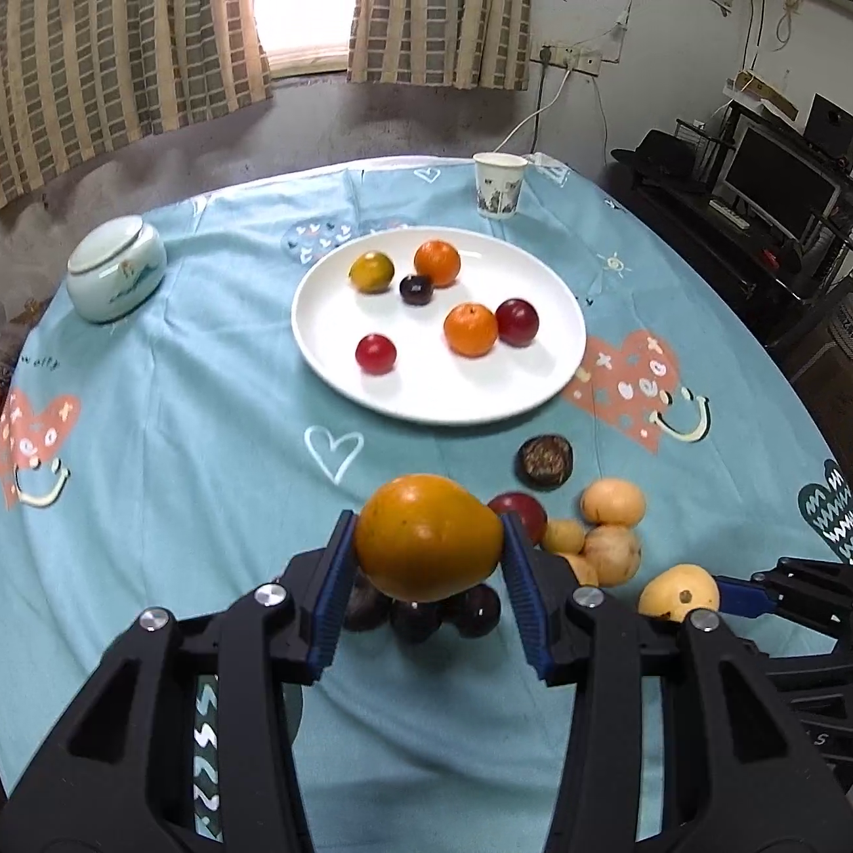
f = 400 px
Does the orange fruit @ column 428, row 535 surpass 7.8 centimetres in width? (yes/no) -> no
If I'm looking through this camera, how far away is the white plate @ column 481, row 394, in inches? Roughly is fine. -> The white plate @ column 481, row 394 sits about 12 inches away.
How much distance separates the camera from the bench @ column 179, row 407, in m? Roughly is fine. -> Around 0.29 metres.
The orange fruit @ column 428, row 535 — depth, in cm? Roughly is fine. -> Roughly 10 centimetres from the viewpoint.
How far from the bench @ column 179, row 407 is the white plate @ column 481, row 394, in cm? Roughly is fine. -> 25 centimetres
